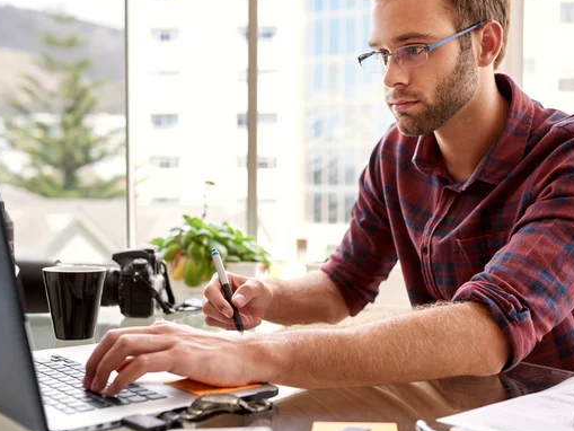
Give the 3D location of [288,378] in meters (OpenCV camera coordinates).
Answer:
(0.00, 0.21, 0.96)

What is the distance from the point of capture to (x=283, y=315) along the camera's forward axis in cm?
159

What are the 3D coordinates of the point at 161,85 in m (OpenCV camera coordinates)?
(-0.64, -0.66, 3.78)

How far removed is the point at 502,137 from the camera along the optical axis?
4.80 feet

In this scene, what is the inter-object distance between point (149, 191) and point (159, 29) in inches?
32.7

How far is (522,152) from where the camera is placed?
1446mm

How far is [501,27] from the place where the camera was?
163cm

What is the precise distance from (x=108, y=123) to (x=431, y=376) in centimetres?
620

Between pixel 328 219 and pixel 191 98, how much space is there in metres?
0.99

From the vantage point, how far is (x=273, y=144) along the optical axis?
336cm

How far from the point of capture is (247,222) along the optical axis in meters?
3.07

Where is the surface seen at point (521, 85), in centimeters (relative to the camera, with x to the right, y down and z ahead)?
(88, -49, 276)

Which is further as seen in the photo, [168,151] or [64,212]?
[64,212]

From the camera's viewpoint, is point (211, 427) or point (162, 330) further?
point (162, 330)

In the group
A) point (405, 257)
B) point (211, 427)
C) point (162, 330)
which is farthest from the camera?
point (405, 257)

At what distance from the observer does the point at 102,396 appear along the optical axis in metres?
0.88

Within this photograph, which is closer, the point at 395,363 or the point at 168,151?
the point at 395,363

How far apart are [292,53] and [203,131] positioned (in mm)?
611

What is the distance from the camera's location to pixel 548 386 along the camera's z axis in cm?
100

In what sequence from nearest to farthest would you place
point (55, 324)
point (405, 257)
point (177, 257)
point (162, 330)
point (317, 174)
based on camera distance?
1. point (162, 330)
2. point (55, 324)
3. point (405, 257)
4. point (177, 257)
5. point (317, 174)

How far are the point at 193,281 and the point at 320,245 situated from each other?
1.35 meters

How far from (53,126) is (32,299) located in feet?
17.2

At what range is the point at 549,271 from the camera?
45.1 inches
